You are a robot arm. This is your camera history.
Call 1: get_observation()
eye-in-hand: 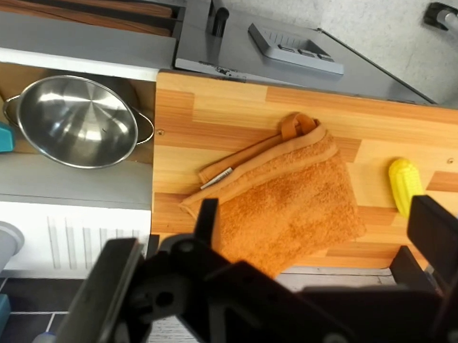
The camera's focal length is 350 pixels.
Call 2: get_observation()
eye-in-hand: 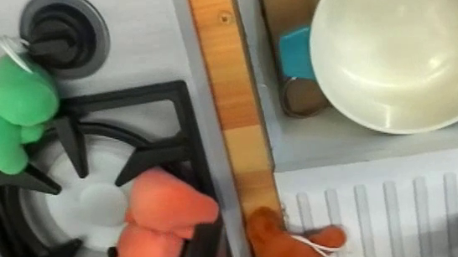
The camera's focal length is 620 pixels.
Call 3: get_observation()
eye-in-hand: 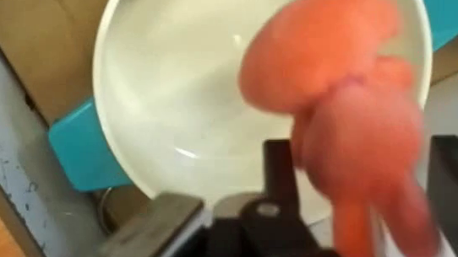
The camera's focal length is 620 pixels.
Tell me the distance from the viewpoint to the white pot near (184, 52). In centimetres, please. 26.7
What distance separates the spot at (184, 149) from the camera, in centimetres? 26.1
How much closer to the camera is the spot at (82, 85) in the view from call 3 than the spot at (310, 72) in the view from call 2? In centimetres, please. 10.6
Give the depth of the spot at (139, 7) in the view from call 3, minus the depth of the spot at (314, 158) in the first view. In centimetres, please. -11.5
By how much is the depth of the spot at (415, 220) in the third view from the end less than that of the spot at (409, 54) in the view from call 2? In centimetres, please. 26.8
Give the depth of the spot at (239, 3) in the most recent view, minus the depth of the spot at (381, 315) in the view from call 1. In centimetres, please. 18.5
